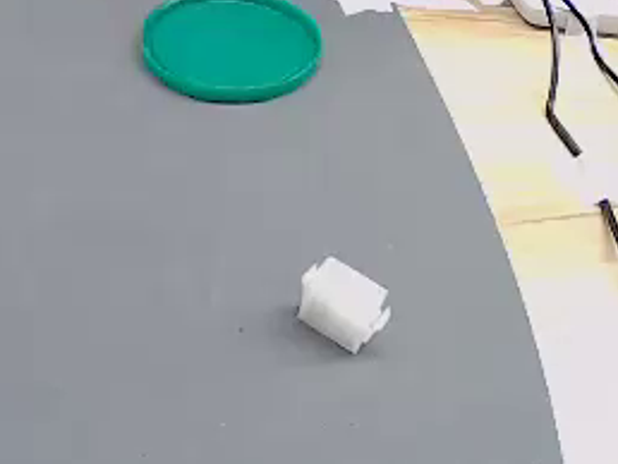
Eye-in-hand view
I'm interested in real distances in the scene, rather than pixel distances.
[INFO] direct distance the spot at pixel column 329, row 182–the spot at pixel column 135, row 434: 0.127 m.
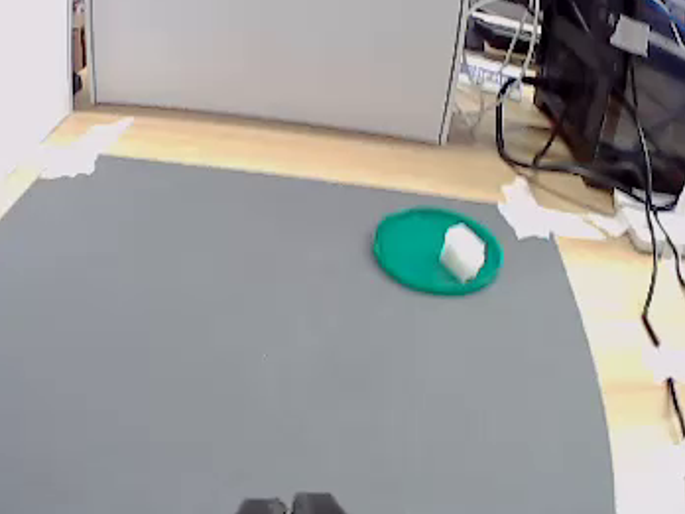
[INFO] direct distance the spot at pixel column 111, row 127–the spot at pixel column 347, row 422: 0.354 m.
